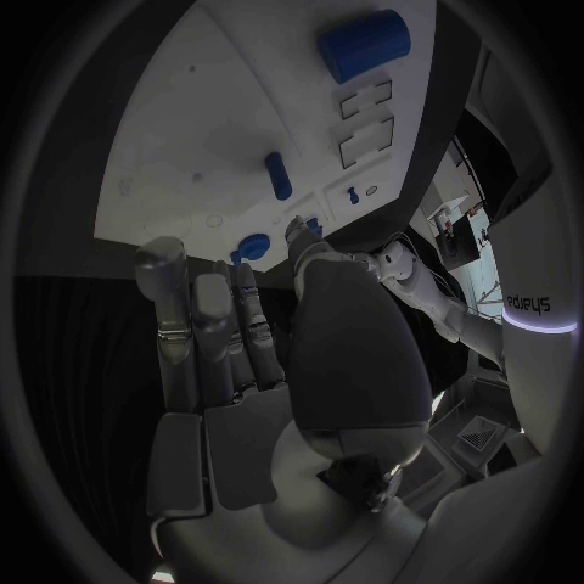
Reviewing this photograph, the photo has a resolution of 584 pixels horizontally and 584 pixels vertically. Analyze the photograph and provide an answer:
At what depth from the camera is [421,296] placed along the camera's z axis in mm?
408

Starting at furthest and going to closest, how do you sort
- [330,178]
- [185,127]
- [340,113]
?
[330,178]
[340,113]
[185,127]

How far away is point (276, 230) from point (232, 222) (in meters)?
0.092

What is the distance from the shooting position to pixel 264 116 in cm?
10.0

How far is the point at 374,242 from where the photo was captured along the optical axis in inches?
22.72

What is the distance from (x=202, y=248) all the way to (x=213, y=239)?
0.027 metres

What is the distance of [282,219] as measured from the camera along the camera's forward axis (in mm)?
265

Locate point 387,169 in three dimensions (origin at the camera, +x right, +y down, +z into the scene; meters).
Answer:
(0.158, -0.155, 0.206)

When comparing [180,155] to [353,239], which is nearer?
[180,155]

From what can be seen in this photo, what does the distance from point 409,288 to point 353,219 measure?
25.2 cm

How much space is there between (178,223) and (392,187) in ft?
1.228

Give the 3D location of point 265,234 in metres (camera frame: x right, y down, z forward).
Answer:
(-0.041, -0.083, 0.289)

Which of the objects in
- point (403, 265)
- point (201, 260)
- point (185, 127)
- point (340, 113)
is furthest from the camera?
point (403, 265)

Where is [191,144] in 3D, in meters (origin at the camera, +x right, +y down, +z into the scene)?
(-0.075, -0.091, 0.094)

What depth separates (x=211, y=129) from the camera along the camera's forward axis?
92 mm

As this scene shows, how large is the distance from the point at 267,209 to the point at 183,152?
14.1 centimetres

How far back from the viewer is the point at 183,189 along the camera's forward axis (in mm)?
125

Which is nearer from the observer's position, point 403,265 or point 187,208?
point 187,208

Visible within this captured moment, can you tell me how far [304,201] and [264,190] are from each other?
3.32 inches

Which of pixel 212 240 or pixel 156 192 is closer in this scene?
pixel 156 192

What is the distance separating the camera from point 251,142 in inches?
4.60

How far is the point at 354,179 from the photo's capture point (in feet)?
0.695

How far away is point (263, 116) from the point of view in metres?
0.100
